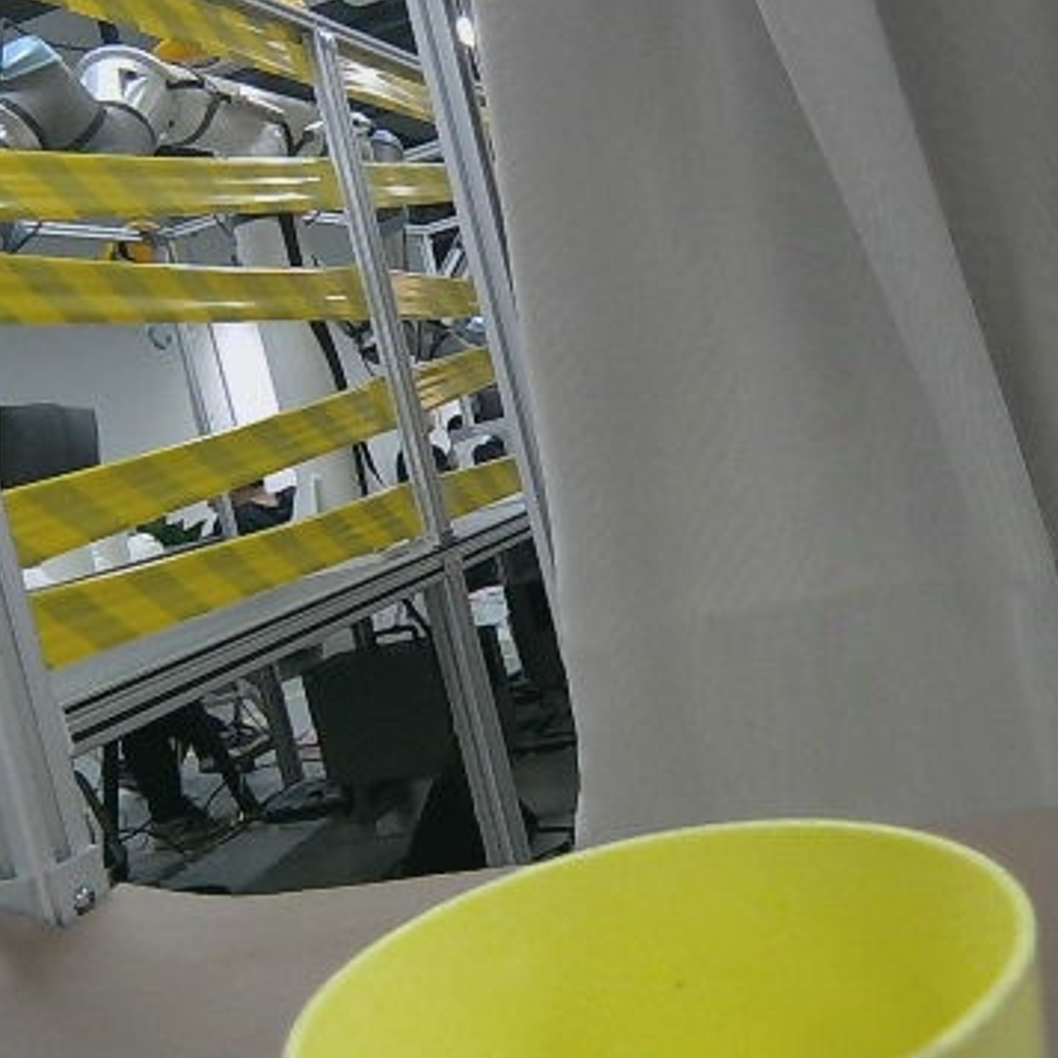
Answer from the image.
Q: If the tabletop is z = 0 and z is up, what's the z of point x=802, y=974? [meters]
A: roughly 0.071 m
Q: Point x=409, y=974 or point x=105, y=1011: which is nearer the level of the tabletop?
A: point x=105, y=1011
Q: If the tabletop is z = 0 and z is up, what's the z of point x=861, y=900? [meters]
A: roughly 0.081 m
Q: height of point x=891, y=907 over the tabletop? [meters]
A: roughly 0.080 m
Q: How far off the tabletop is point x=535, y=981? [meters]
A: roughly 0.079 m
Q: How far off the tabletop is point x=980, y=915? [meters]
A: roughly 0.082 m
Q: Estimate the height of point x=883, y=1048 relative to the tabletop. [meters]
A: roughly 0.062 m
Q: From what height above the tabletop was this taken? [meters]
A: roughly 0.145 m
